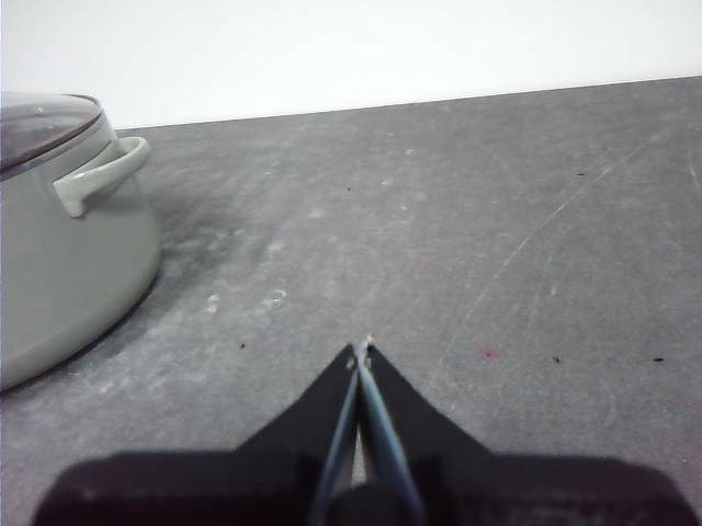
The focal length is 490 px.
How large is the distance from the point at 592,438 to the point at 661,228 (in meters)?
0.209

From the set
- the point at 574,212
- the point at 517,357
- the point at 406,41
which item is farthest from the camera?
the point at 406,41

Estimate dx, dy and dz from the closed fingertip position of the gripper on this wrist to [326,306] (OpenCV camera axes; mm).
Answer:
(-24, 6, 219)

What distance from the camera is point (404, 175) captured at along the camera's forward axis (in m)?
0.521

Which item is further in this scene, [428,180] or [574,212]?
[428,180]

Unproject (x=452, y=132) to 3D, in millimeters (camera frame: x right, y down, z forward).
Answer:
(115, -160, 612)

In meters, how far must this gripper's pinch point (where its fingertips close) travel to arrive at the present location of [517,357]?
0.180

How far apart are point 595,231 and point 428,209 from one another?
0.139 metres

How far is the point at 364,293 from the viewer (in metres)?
0.358

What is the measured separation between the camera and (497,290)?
339mm

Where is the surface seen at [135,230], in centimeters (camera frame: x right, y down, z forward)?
(-16.1, -2.2, 35.7)

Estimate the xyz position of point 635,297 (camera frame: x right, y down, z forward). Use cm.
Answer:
(17.4, 2.3, 31.4)

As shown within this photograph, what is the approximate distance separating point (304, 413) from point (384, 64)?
2.324 feet

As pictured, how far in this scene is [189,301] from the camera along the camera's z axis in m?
0.382

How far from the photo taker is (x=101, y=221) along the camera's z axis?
1.047 ft

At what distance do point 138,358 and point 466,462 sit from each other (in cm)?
32.2

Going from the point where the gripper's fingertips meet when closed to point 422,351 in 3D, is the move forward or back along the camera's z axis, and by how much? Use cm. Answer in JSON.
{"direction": "forward", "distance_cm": 16.7}

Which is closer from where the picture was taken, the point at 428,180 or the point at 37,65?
the point at 428,180

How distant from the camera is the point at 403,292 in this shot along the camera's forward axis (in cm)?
35.3

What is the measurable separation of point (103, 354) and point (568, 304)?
313 mm

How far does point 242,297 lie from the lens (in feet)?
1.235

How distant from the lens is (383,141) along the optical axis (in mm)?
617

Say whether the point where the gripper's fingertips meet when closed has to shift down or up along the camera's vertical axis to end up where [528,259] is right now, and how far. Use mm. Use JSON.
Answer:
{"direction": "up", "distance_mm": 27}

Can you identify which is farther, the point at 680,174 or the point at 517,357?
the point at 680,174

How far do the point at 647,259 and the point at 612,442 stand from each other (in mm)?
162

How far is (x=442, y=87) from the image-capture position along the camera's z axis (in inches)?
28.59

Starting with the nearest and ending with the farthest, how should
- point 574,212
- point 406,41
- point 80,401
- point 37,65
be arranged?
point 80,401 → point 574,212 → point 406,41 → point 37,65
